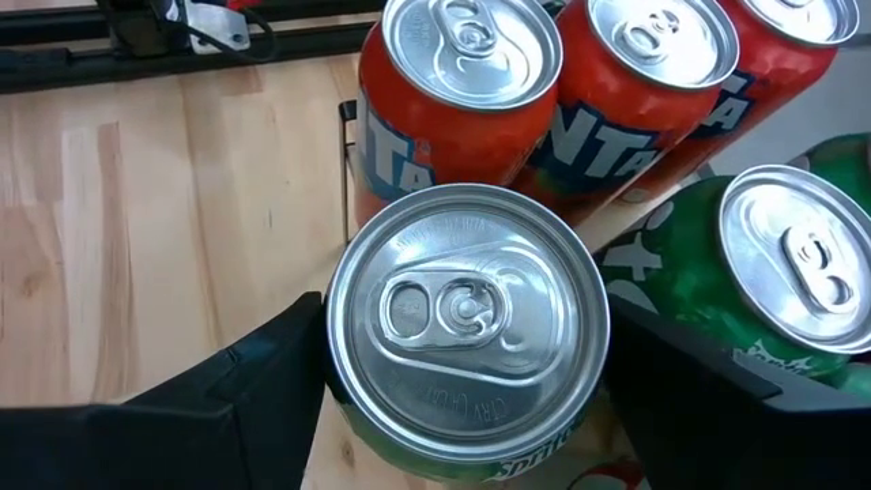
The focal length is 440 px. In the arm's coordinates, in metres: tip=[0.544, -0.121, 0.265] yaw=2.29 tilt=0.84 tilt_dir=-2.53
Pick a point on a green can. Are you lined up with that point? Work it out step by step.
Green can: at (468, 327)
Going straight down, the gripper lands at: (475, 316)
Offset right in the image: about -0.006 m
Offset up in the image: about -0.008 m
Image right, in the arm's axes = (cos(yaw), sin(yaw)) = (cos(2.29), sin(2.29)) = (-0.659, 0.752)
Image up, in the arm's axes = (-sin(yaw), cos(yaw)) = (-0.752, -0.659)
Move = offset right * image right + offset up * image up = -0.006 * (-0.659, 0.752) + (-0.008) * (-0.752, -0.659) = (0.010, 0.001) m
New position = tip + move = (0.544, -0.121) + (0.010, 0.001) = (0.554, -0.120) m
Length of the move = sqrt(0.010^2 + 0.001^2) = 0.010 m
Lined up (within 0.02 m)? 0.010 < 0.02, so yes
